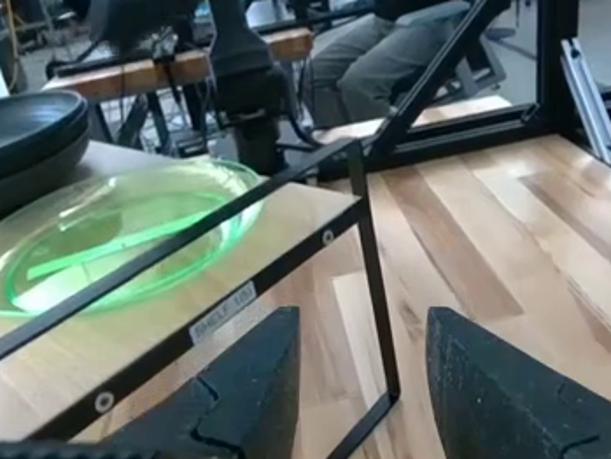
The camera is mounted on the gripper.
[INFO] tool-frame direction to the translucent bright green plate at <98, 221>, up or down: down
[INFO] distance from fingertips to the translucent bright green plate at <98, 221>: 0.26 m
